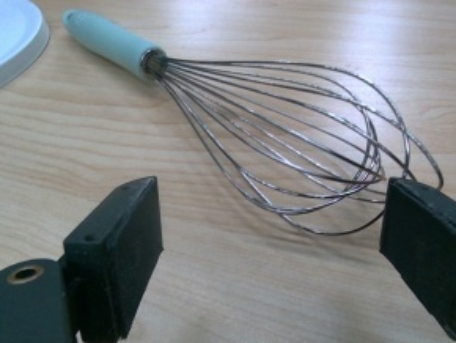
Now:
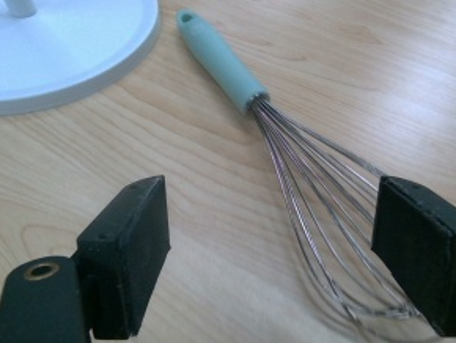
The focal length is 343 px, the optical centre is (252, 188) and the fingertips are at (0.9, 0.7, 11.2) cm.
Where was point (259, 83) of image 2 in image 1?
[150, 42]
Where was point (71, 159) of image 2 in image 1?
out of view
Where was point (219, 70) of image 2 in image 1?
[108, 45]
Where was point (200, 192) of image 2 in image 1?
[106, 158]
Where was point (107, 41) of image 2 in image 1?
out of view
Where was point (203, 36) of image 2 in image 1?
[86, 22]
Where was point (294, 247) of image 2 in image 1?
[221, 182]
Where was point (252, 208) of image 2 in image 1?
[166, 158]
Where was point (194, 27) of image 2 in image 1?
[76, 17]
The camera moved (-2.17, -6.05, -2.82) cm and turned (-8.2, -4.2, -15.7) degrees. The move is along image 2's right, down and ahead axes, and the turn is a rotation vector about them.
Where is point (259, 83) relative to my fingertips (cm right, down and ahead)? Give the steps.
In image 1: (150, 42)
Lens distortion: small
Without the rotation = (150, 42) rotated by (8.2, 4.2, 15.7) degrees = (222, -38)
Shift in y = -38 − 83 = -121 px
Pixels from centre = -38 − 188 = -226 px
Depth = (focal length × move down − pixels from centre × move ahead) / shift = (343 × (-6.05) − (-226) × (-2.82)) / (-121) = (-2075.15 − 637.32) / (-121) = -2712.47 / (-121) = 22.4 cm
Right of the camera = (x − centre x) × depth / focal length = (259 − 252) × 22.4 / 343 = 0.5 cm
Down from the camera = (y − centre y) × depth / focal length = (83 − 188) × 22.4 / 343 = -6.9 cm
Offset = (right, down, depth) − fingertips = (0.5, -6.9, 22.4) − (0.9, 0.7, 11.2) = (-0.4, -7.6, 11.2) cm
Between the fingers? no
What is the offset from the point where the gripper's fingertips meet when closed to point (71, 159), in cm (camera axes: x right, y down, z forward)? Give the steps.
In image 1: out of view, so can't triangulate
Depth by eye ≈ 20.9 cm
Right of the camera = (x − centre x) × depth / focal length = (71 − 252) × 20.9 / 343 = -11.0 cm
Down from the camera = (y − centre y) × depth / focal length = (159 − 188) × 20.9 / 343 = -1.8 cm
Offset = (right, down, depth) − fingertips = (-11.0, -1.8, 20.9) − (0.9, 0.7, 11.2) = (-11.9, -2.5, 9.7) cm
Between the fingers? no
